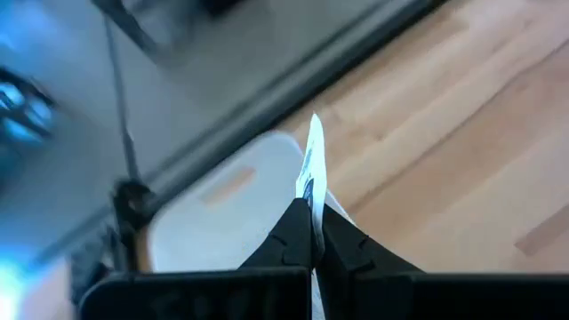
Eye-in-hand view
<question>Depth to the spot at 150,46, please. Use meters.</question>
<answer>2.57</answer>
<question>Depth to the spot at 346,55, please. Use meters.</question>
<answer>0.33</answer>
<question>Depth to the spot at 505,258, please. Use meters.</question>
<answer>0.20</answer>
